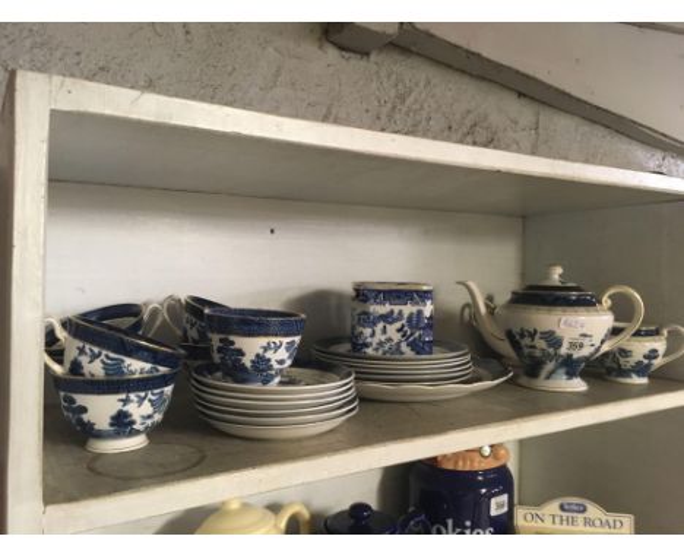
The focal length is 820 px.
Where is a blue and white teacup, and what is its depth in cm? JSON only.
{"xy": [110, 351], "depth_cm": 71.9}
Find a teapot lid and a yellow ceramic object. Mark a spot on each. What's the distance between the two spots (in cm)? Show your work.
Teapot lid: at (554, 292), depth ≈ 95.3 cm
Yellow ceramic object: at (253, 520), depth ≈ 92.9 cm
Difference across the image ≈ 43.4 cm
Depth difference = 95.3 − 92.9 = 2.4 cm
Total distance = √(difference across the image² + depth difference²) = √(43.4² + 2.4²) = 43.5 cm
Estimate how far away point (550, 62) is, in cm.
126.3
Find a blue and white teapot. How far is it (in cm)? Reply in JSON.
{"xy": [553, 329], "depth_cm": 94.2}
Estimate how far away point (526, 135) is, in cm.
130.6
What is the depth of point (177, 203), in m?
0.968
